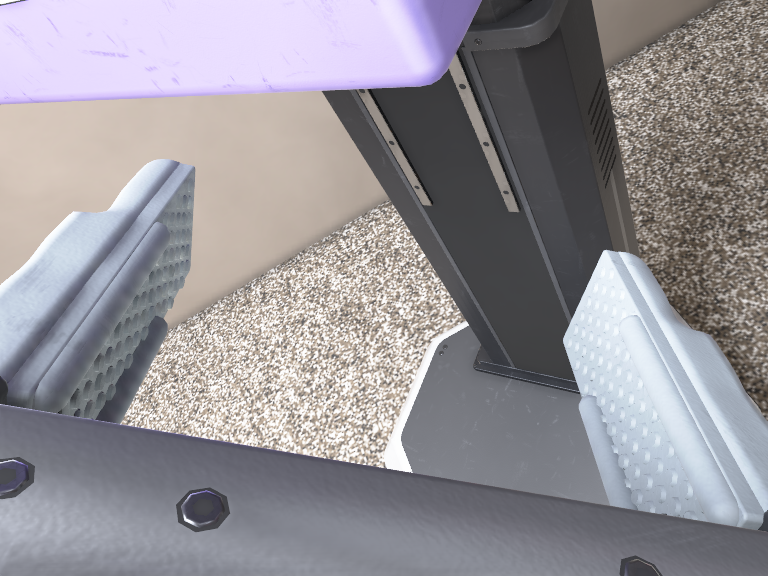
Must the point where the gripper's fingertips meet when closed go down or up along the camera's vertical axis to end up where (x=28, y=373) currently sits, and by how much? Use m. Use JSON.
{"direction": "down", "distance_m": 0.018}

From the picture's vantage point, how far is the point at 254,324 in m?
1.560

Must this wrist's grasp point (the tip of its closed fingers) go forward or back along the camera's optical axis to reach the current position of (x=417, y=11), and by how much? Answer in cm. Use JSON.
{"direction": "forward", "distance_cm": 3.3}

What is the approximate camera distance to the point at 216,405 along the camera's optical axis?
1469 mm

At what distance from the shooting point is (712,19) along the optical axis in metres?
1.479

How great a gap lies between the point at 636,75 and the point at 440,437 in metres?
1.036

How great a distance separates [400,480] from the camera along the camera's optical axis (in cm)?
6.7

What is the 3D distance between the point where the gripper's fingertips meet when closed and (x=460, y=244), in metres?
0.524

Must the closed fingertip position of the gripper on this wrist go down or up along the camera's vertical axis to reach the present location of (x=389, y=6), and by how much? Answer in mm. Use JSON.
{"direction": "up", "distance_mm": 74}

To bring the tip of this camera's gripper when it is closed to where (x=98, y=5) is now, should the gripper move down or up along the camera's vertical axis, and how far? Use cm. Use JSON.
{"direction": "up", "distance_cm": 9.8}

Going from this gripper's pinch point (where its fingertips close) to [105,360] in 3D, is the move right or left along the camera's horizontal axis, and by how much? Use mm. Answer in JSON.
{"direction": "left", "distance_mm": 48}

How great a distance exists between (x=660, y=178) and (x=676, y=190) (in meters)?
0.046

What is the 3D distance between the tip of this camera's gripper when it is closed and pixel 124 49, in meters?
0.172

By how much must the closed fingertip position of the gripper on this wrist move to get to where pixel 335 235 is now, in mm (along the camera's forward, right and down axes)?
(1459, -124, -125)

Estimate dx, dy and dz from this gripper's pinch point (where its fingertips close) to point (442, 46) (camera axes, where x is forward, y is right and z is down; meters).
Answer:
(0.045, 0.016, -0.068)

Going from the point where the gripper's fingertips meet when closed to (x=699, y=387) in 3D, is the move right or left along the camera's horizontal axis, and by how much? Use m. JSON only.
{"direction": "right", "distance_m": 0.052}

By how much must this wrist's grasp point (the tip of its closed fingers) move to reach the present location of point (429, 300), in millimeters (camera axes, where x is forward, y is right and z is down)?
(1226, 96, 34)

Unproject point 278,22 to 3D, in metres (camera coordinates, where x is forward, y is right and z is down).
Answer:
(0.206, -0.034, -0.086)

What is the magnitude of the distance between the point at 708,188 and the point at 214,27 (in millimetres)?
1240

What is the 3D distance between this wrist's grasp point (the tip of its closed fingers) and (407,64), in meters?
0.078
